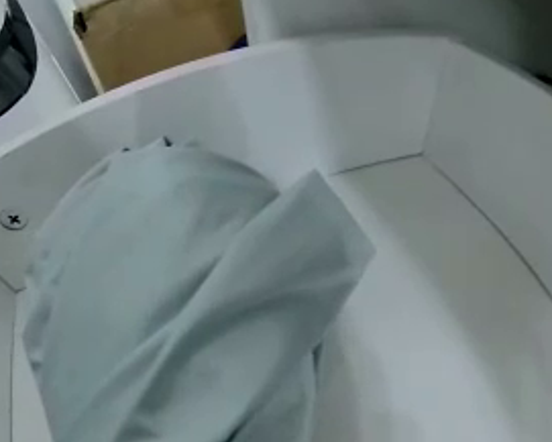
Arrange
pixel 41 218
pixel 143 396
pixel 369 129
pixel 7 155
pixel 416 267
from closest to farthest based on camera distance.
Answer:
1. pixel 143 396
2. pixel 7 155
3. pixel 41 218
4. pixel 416 267
5. pixel 369 129

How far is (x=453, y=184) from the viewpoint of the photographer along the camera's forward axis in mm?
200

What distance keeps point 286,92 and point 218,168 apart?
8.5 cm

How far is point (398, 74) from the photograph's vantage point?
17.3 cm

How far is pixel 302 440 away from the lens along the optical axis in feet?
0.200

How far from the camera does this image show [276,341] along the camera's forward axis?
0.208ft

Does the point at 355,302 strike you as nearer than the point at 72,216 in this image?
No

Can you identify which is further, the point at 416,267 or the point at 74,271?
the point at 416,267

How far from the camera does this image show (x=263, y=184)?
0.298ft

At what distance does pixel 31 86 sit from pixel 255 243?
0.567 metres

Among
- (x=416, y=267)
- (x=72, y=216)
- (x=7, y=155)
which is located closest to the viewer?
(x=72, y=216)

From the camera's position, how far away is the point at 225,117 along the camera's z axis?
0.148m

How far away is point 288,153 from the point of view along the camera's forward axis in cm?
17.5

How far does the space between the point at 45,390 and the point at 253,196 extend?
0.244ft

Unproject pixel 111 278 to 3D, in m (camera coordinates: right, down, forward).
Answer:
(-0.036, 0.011, 0.061)

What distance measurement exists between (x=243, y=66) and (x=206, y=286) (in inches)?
4.39

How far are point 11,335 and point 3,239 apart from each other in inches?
2.19

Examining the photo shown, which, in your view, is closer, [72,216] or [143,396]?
[143,396]

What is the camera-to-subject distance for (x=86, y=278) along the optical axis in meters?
0.062

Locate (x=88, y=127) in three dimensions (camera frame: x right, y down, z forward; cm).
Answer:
(-7.5, -4.5, 11.9)

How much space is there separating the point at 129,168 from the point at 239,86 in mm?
81

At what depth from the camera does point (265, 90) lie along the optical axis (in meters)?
0.149

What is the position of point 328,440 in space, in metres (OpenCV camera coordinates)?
(0.025, 0.080, 0.100)
